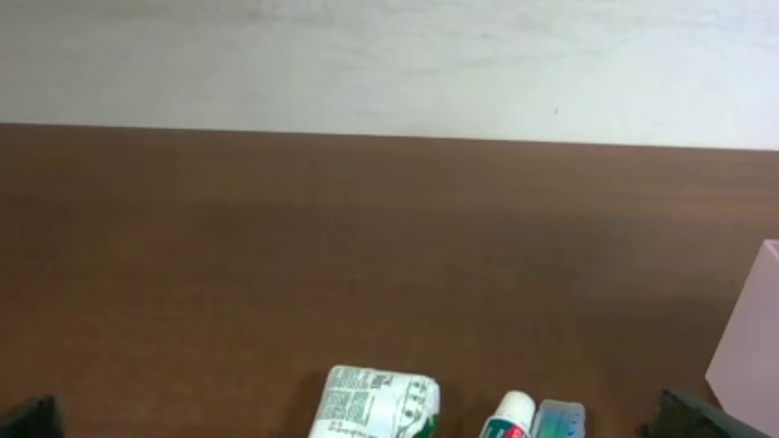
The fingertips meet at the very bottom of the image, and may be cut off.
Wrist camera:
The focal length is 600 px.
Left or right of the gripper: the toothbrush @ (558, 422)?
Right

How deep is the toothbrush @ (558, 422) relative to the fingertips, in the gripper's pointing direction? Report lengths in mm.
Approx. 142 mm

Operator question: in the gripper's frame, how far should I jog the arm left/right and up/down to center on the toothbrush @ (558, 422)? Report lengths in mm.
95 mm right / 144 mm down

